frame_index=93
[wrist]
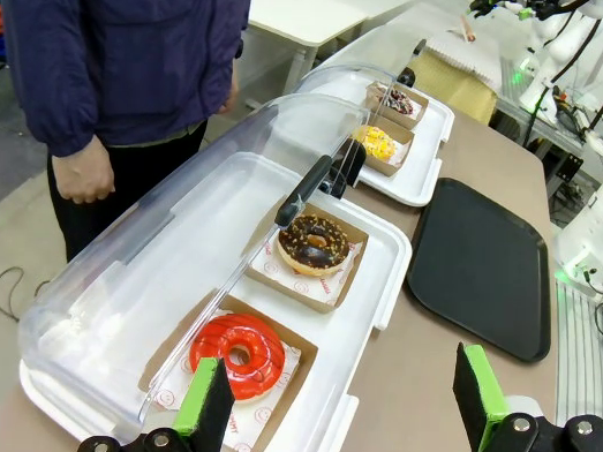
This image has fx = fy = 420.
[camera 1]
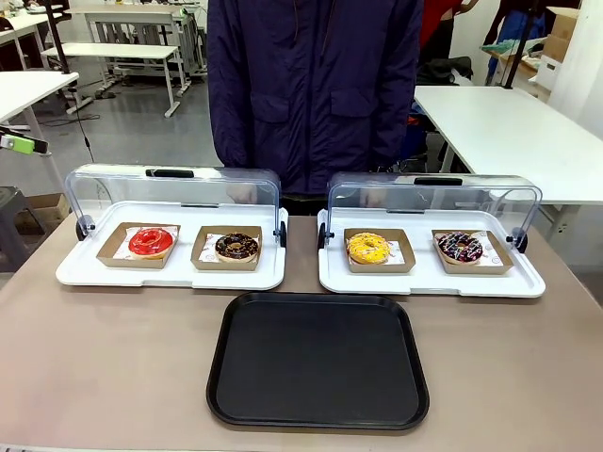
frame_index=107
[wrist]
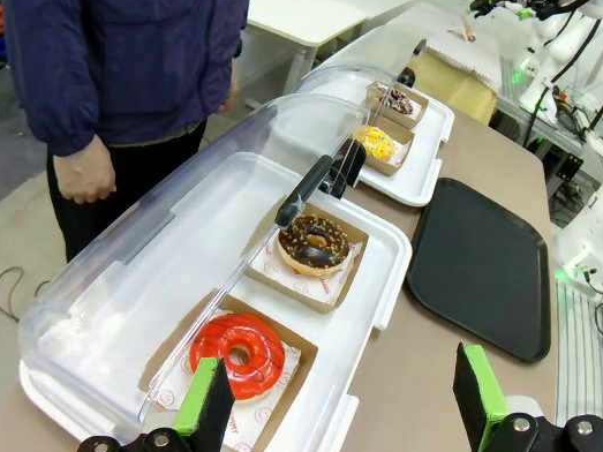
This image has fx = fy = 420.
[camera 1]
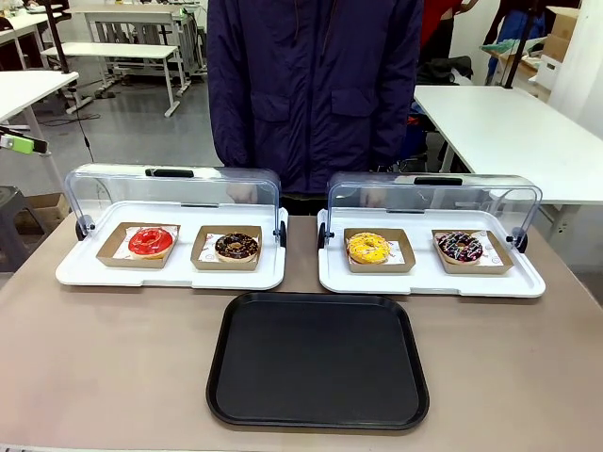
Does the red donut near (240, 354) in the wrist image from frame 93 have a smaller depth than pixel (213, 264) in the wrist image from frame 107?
Yes

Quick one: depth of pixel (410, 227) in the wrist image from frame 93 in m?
Approx. 0.652 m

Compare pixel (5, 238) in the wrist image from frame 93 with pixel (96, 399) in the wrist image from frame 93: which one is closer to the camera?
Pixel (96, 399) in the wrist image from frame 93

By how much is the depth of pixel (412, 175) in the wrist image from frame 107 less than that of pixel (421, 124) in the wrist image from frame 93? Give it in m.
0.168 m

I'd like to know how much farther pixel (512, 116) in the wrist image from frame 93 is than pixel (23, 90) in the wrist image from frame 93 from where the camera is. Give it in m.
Approx. 1.264 m

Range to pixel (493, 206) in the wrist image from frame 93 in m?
Approx. 0.764 m

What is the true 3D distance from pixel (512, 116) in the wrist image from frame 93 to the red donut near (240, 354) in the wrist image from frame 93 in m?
Approx. 1.761 m

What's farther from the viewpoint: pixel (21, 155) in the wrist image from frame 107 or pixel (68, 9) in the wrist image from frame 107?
Pixel (21, 155) in the wrist image from frame 107

